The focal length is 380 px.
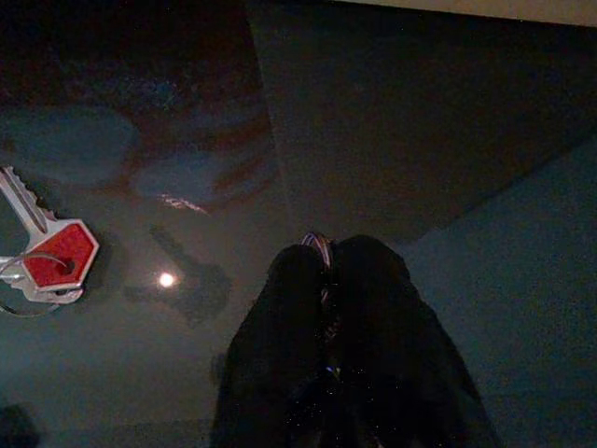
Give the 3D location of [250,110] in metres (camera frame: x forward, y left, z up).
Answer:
(0.145, 0.019, 0.042)

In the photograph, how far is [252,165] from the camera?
14.0 centimetres

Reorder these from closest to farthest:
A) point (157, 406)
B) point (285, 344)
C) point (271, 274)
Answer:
point (285, 344)
point (271, 274)
point (157, 406)

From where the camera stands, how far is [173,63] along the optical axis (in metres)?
0.150

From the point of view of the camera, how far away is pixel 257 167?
140mm

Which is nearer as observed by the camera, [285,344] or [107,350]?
[285,344]

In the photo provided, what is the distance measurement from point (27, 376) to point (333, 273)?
11.4cm

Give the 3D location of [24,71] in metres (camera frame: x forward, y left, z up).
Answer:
(0.149, 0.108, 0.059)

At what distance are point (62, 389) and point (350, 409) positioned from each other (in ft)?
0.360

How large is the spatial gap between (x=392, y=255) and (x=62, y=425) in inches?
4.80

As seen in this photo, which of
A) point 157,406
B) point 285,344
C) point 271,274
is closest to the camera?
point 285,344

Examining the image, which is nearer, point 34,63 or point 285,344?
point 285,344

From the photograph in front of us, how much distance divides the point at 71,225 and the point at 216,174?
2.11 inches

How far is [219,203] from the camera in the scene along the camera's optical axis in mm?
137

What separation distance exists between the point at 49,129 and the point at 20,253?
0.048 metres

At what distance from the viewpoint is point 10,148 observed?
0.468 ft

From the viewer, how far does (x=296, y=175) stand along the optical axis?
0.139 metres

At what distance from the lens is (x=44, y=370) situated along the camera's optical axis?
0.127 m

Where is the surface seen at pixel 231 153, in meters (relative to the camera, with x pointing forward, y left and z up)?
(0.141, 0.025, 0.025)

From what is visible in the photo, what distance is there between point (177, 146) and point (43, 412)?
10.1 centimetres

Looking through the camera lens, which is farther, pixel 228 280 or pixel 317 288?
pixel 228 280

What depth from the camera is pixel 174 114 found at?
0.145 meters

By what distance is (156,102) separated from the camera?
147 mm
